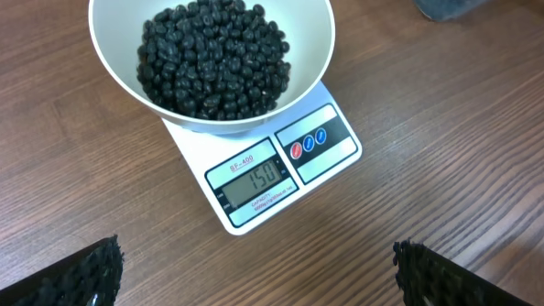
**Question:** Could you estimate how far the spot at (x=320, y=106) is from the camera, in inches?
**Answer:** 11.4 inches.

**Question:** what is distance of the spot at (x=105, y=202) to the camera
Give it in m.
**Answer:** 0.252 meters.

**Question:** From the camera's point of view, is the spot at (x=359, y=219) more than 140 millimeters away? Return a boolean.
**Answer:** True

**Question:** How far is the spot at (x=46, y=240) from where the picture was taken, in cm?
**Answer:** 23.6 centimeters.

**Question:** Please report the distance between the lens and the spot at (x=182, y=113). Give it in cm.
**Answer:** 22.8 centimeters.

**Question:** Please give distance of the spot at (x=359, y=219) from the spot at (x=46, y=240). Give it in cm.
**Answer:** 27.4 centimeters.

